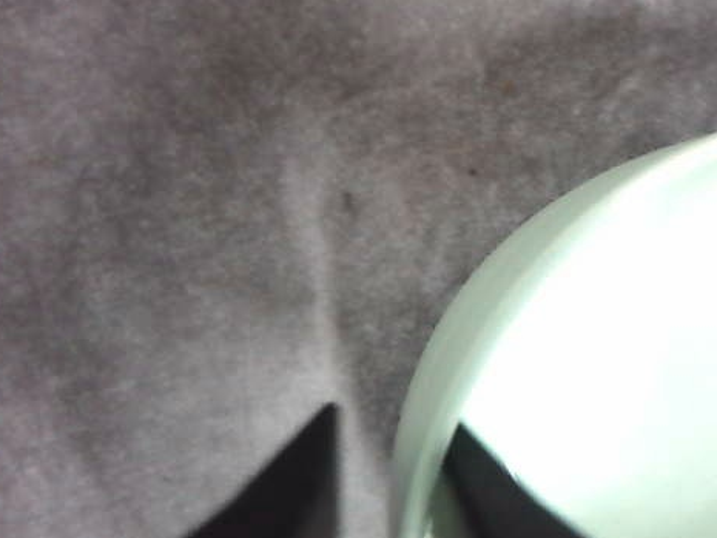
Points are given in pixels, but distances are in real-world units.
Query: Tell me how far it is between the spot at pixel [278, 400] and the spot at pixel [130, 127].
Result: 6.5 cm
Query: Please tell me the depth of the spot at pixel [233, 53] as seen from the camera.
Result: 14.1 cm
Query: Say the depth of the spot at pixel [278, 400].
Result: 15.5 cm
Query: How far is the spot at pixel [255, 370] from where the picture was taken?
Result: 15.3 cm
